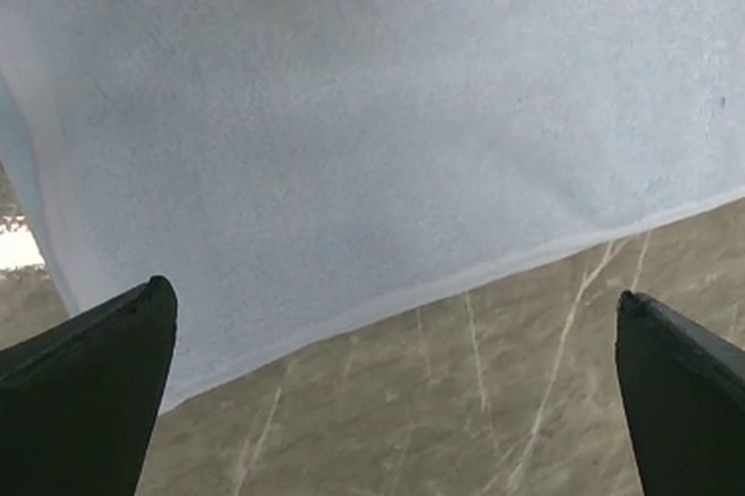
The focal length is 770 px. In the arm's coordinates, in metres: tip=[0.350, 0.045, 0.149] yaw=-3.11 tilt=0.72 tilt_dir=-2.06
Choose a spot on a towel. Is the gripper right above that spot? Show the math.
Towel: pixel (339, 99)
Spot straight below the gripper: (250, 166)
Offset right in the image ≈ 0.033 m
Offset up in the image ≈ 0.022 m
Image right, in the arm's axes = (cos(yaw), sin(yaw)) = (cos(-3.11), sin(-3.11)) = (-1.000, -0.032)
Image up, in the arm's axes = (-sin(yaw), cos(yaw)) = (0.032, -1.000)
Move = offset right * image right + offset up * image up = 0.033 * (-1.000, -0.032) + 0.022 * (0.032, -1.000) = (-0.032, -0.023) m
Goal = tip + move = (0.350, 0.045) + (-0.032, -0.023) = (0.318, 0.022) m
Distance to move = sqrt((-0.032)^2 + (-0.023)^2) = 0.039 m
Lined up (within 0.02 m)? 0.039 >= 0.02, so no
